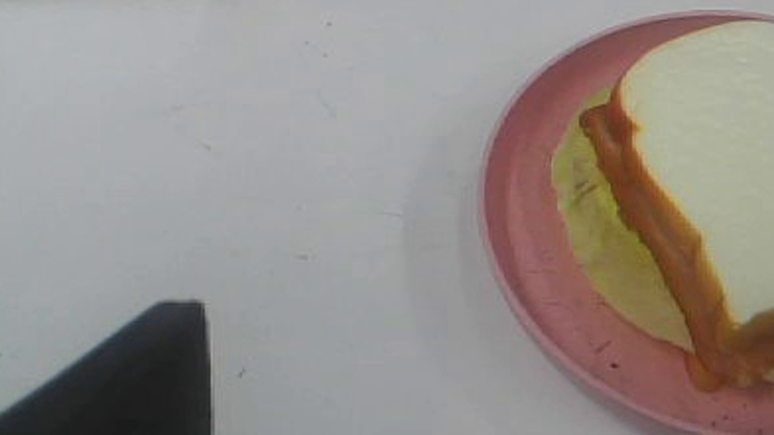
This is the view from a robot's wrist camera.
For the sandwich to come late in a sideways sweep across the picture, which side should the sweep start on, left or right?
Answer: left
One statement says the sandwich is right of the image centre; another says it is left. Which should be rejected, the second or the first?
Answer: the second
